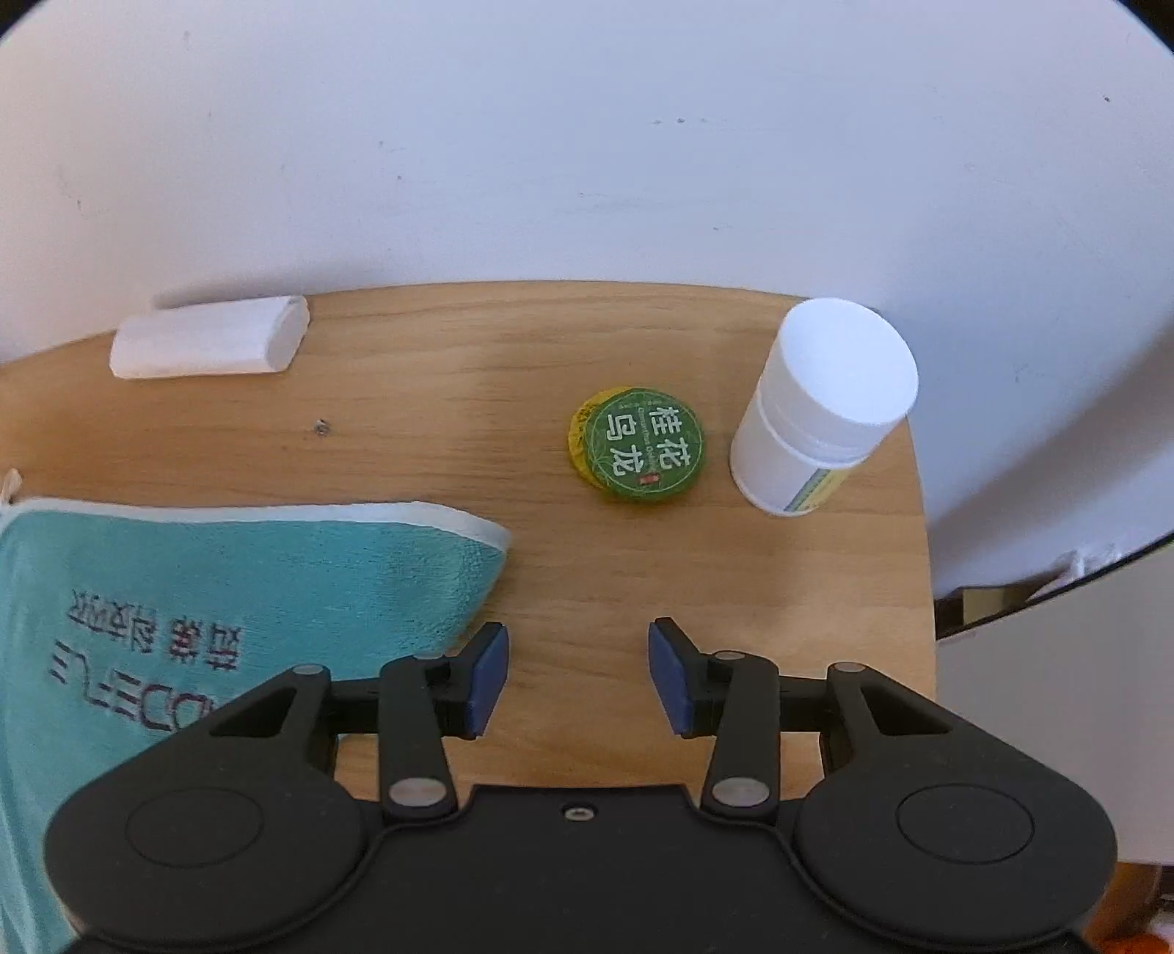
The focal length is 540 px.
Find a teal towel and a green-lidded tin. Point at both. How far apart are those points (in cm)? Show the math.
Teal towel: at (136, 617), depth ≈ 16.5 cm
Green-lidded tin: at (637, 442), depth ≈ 17.2 cm
Difference in the image plane ≈ 21.0 cm
Depth difference = 17.2 - 16.5 = 0.7 cm
Total distance = √(difference in the image plane² + depth difference²) = √(21.0² + 0.7²) = 21.0 cm
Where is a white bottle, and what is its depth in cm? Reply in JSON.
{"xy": [837, 382], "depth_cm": 11.2}
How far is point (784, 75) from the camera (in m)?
0.11
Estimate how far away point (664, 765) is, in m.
0.15
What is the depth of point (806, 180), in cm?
14.9
